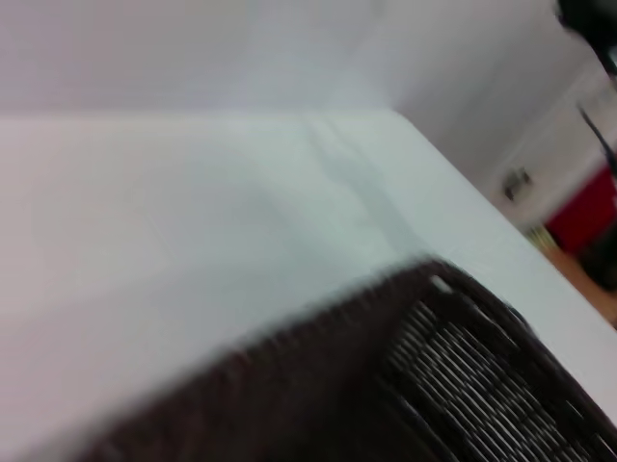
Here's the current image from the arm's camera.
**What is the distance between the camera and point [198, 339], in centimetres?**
~33.2cm.

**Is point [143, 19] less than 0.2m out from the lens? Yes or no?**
No.

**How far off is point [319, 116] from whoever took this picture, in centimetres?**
~60.9cm.

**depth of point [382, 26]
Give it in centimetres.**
~57.8cm.

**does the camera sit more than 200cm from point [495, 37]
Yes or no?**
No.

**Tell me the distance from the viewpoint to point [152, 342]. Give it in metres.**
~0.316m.

